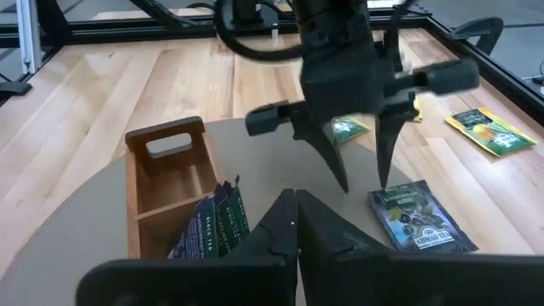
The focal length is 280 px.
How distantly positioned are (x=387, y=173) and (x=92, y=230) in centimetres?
27.0

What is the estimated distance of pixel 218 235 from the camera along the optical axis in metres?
0.17

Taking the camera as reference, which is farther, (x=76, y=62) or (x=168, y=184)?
(x=76, y=62)

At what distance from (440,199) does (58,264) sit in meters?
0.35

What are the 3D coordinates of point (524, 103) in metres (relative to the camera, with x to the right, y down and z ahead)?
(0.340, -0.069, 0.364)

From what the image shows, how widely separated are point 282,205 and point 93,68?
51.1cm

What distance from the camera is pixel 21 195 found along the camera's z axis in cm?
27.9

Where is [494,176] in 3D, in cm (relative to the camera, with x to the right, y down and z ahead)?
(23.5, 2.3, 28.6)

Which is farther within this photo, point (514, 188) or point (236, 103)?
point (236, 103)

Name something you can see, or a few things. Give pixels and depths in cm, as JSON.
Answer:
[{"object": "wooden tray", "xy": [157, 173], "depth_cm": 27.6}]

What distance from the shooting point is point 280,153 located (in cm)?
31.3

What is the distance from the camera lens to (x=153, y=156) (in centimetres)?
26.5

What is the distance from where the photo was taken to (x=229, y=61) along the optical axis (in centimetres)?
47.4

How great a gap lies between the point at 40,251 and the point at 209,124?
0.676 feet

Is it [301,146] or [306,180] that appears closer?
[306,180]

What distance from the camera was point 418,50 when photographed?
49.4cm

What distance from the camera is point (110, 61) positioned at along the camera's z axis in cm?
48.2

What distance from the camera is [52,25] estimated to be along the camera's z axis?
0.51 meters
